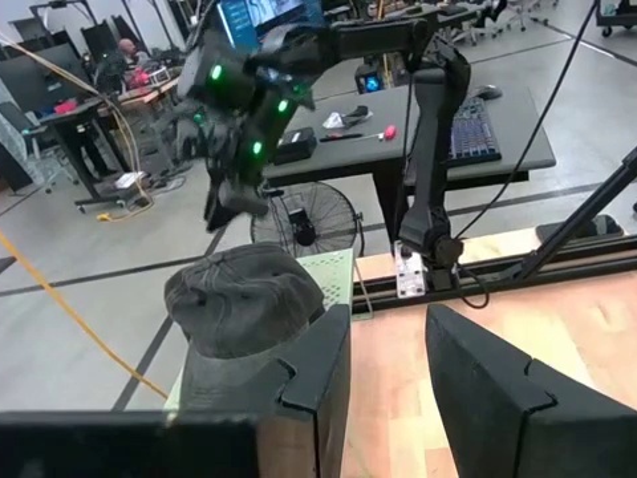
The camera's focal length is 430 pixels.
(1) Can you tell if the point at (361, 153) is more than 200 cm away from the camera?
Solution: no
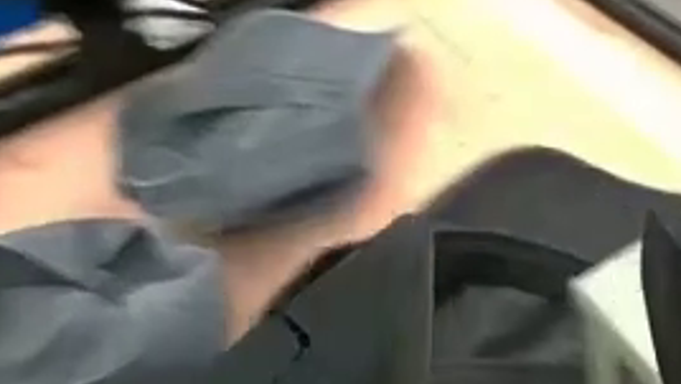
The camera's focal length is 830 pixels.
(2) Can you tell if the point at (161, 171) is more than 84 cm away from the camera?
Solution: no
